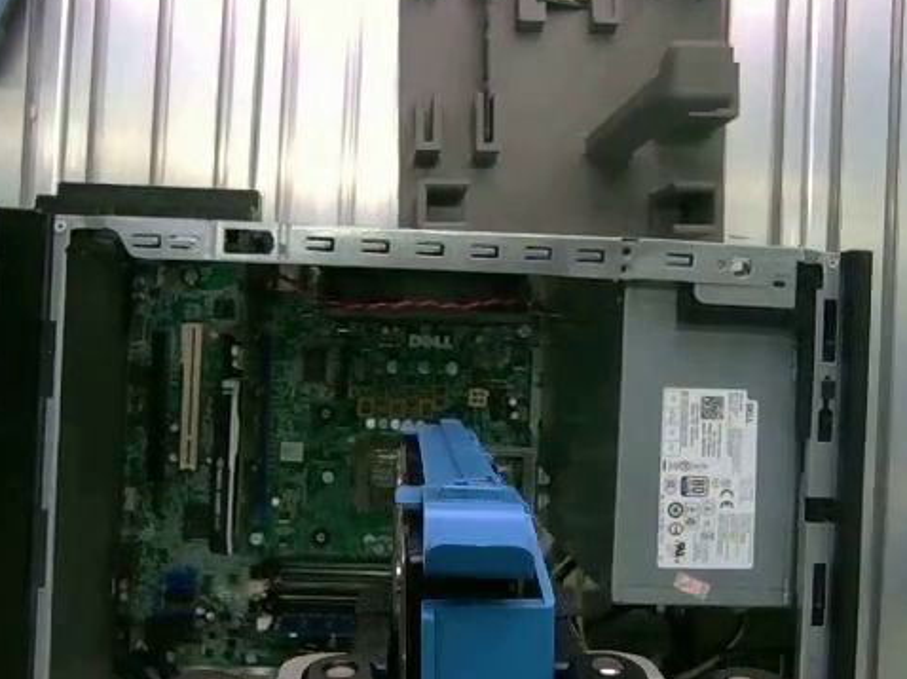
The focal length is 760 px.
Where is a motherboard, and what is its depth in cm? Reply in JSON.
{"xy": [274, 395], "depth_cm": 45.4}
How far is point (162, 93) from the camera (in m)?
0.473
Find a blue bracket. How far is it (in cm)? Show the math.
Position in the image: (484, 643)
Edges: (422, 604), (552, 592)
Size in pixels = √((552 − 422)² + (604 − 592)²) = 131 px
Actual size ≈ 2.1 cm
Distance from the camera = focal length × actual size / size in pixels = 760 × 2.1 / 131 = 12.2 cm
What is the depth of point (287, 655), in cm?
44.7
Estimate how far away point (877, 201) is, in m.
0.495
